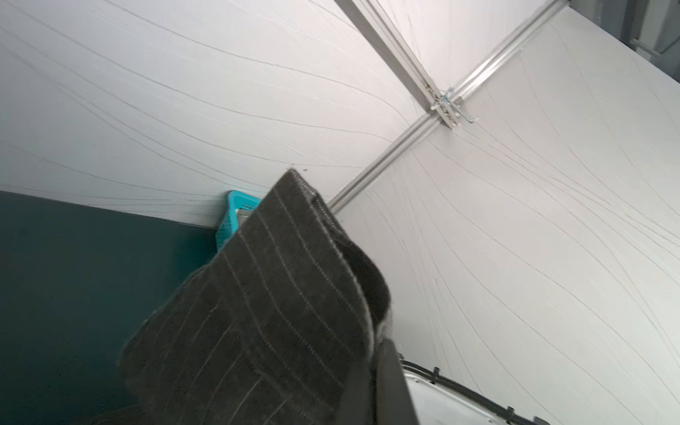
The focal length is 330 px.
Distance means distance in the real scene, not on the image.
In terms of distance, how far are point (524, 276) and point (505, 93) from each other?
1.316 feet

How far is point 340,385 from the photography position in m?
0.108

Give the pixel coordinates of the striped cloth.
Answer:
(261, 325)

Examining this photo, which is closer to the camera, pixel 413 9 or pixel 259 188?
pixel 413 9

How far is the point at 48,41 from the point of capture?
1.352ft

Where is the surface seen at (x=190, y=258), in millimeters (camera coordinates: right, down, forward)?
(-293, 82, 717)

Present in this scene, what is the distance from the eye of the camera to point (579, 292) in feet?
2.056

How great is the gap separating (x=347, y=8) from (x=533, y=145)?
494mm

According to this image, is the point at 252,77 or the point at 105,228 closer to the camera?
the point at 252,77

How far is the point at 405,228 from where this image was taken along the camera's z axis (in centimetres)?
84.5

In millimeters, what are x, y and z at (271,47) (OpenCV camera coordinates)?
(-105, -243, 517)

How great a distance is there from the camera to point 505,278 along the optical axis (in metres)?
0.701

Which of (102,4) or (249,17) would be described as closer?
(102,4)

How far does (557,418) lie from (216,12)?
33.74 inches

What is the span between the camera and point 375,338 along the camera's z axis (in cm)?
9.8

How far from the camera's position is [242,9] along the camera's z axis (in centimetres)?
45.5

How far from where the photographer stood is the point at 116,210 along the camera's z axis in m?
0.658

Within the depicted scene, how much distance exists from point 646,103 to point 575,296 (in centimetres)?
39.2
